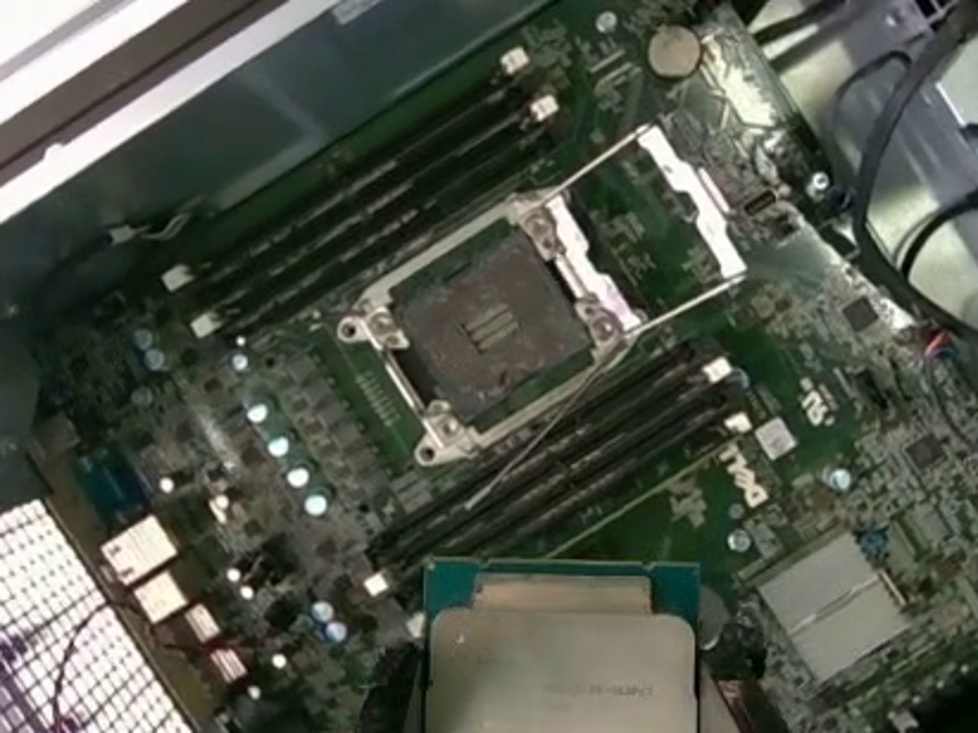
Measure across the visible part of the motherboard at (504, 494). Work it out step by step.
Actual size ~ 29.8 cm
Opposite edges: (177, 692), (863, 278)
Size in pixels = sqrt((863 - 177)**2 + (692 - 278)**2) = 801 px
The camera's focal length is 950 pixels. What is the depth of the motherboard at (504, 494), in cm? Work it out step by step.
Distance from the camera = focal length * actual size / size in pixels = 950 * 29.8 / 801 = 35.3 cm
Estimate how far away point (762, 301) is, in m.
0.36
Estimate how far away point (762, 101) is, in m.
0.36
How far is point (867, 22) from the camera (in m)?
0.38
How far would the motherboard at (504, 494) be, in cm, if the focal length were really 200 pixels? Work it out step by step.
Distance from the camera = focal length * actual size / size in pixels = 200 * 29.8 / 801 = 7.4 cm
